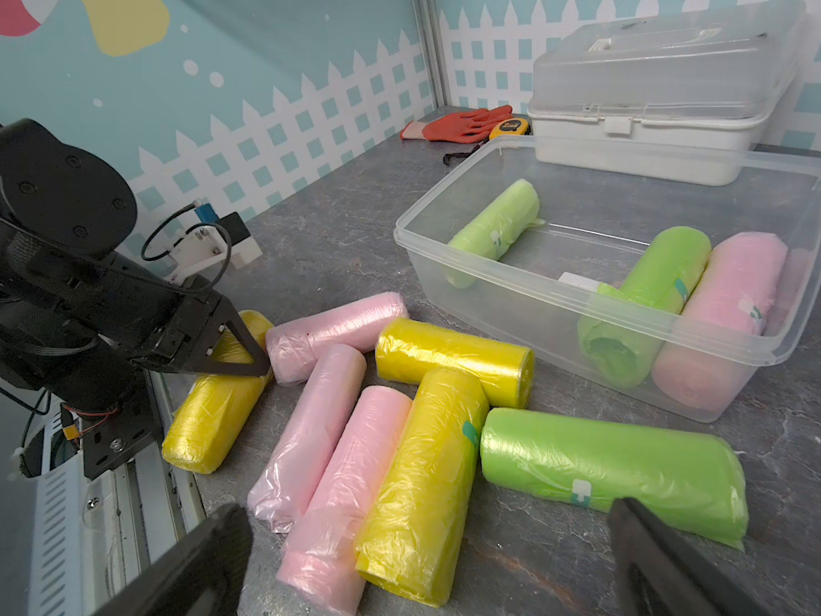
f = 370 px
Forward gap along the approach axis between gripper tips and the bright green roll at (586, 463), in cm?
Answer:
10.2
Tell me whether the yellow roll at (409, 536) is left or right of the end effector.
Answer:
left
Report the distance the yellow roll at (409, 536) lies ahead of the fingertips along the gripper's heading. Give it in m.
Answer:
0.072
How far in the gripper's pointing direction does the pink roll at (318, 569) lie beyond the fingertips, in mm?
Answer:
68
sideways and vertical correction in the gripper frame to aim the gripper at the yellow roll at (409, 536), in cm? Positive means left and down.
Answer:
[1.0, 10.5]
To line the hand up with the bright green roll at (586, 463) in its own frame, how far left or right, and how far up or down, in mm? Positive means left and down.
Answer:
[-95, 83]
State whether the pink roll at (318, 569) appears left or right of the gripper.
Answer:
left
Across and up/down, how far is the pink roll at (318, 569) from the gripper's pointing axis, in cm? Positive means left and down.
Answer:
[6.3, 12.7]
